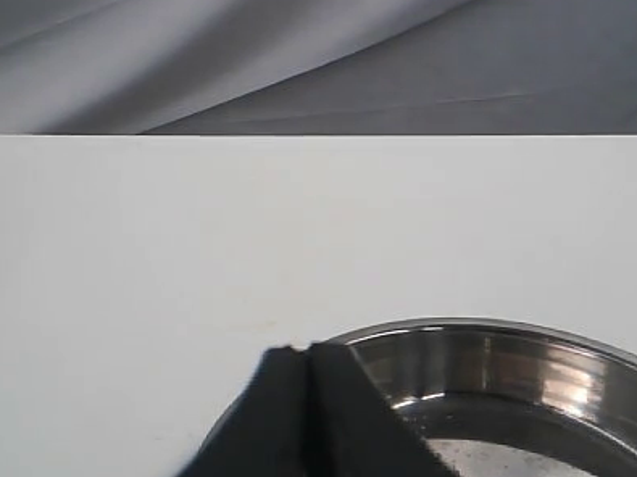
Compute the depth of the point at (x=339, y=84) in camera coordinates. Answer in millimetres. roughly 1087 millimetres
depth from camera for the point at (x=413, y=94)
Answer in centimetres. roughly 109.7 centimetres
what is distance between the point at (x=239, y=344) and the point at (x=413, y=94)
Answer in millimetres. roughly 736 millimetres
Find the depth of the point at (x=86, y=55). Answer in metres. roughly 1.029 metres
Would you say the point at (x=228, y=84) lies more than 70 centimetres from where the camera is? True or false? true
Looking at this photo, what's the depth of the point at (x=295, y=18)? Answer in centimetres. roughly 102.4 centimetres
